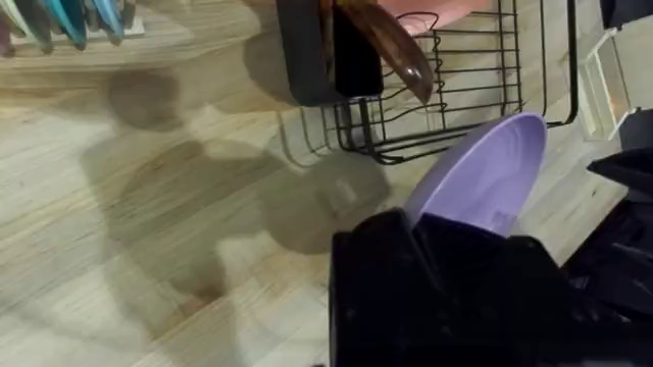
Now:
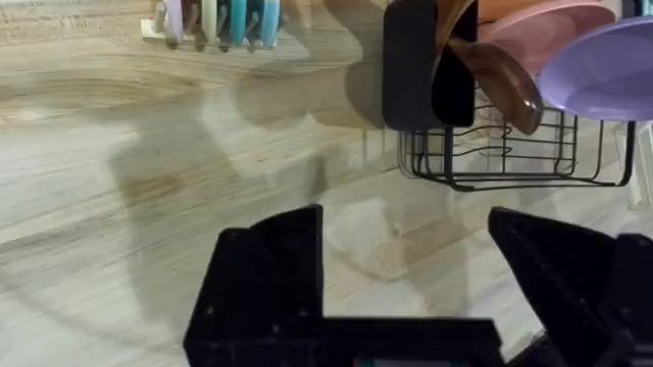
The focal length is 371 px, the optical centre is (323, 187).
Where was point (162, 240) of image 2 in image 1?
[53, 280]
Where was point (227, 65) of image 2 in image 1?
[88, 65]
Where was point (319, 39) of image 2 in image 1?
[202, 15]
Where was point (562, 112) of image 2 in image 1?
[502, 52]
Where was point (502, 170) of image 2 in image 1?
[443, 127]
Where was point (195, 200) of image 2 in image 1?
[84, 228]
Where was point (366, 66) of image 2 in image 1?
[267, 37]
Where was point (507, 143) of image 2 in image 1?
[444, 97]
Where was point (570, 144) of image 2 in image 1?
[515, 85]
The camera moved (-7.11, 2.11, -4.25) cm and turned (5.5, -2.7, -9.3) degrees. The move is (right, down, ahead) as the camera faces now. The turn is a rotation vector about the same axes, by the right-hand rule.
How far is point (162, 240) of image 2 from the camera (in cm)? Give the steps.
Match in image 1: (53, 280)
Lens distortion: small
With the camera's turn undone = (53, 280) rotated by (-5.5, 2.7, 9.3) degrees = (59, 271)
Parallax in x = 59 - 162 = -103 px
Pixels from centre = 59 - 323 = -264 px
Depth = (focal length * move right - pixels from centre * move ahead) / parallax = (371 * (-7.11) - (-264) * (-4.25)) / (-103) = (-2637.81 - 1122) / (-103) = -3759.81 / (-103) = 36.5 cm
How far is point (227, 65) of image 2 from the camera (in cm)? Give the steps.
Match in image 1: (88, 65)
Lens distortion: small
With the camera's turn undone = (88, 65) rotated by (-5.5, 2.7, 9.3) degrees = (137, 73)
Parallax in x = 137 - 227 = -90 px
Pixels from centre = 137 - 323 = -186 px
Depth = (focal length * move right - pixels from centre * move ahead) / parallax = (371 * (-7.11) - (-186) * (-4.25)) / (-90) = (-2637.81 - 790.5) / (-90) = -3428.31 / (-90) = 38.1 cm
